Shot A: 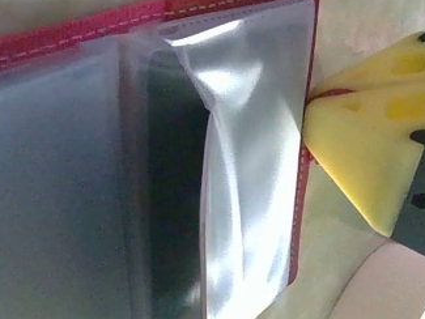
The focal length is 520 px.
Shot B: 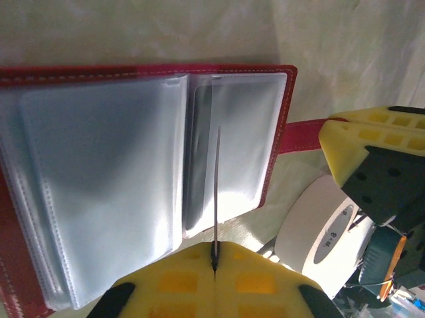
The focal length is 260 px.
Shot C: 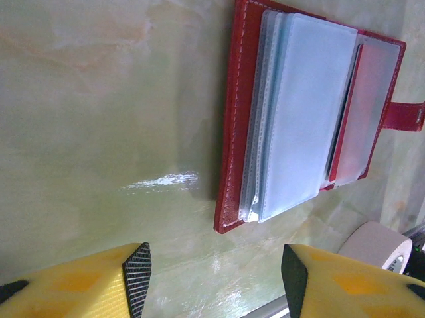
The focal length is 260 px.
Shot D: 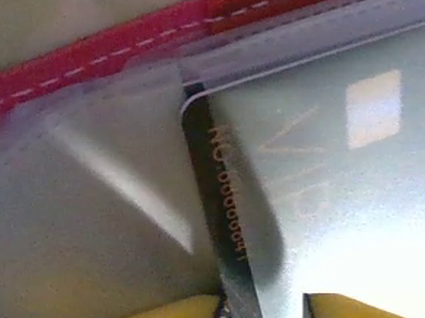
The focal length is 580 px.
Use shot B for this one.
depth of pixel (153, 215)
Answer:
121 mm
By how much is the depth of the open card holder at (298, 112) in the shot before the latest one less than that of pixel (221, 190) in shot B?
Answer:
28 mm
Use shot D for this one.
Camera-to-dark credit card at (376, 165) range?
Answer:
83 mm
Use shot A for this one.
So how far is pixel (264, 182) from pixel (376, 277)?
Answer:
135 mm
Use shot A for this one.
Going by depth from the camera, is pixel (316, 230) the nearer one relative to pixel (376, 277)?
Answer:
Yes
